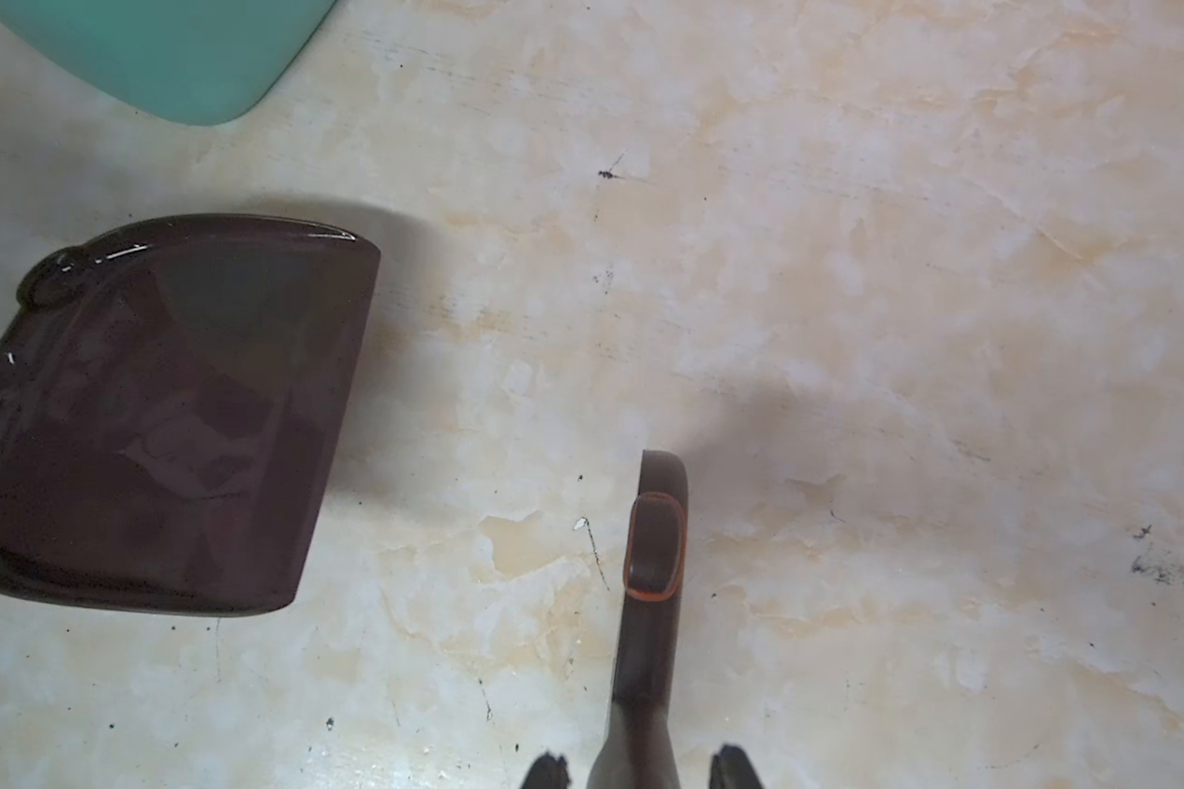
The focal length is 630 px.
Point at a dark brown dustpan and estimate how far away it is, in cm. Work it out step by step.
Position in the image: (127, 483)
Edges: (53, 601), (76, 245)
Size in the image = sqrt((76 - 53)^2 + (601 - 245)^2) = 357 px
Actual size: about 14.5 cm
Depth = focal length * actual size / size in the image = 630 * 14.5 / 357 = 25.6 cm
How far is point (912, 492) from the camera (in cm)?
30.2
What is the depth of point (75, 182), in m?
0.36
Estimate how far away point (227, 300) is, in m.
0.28
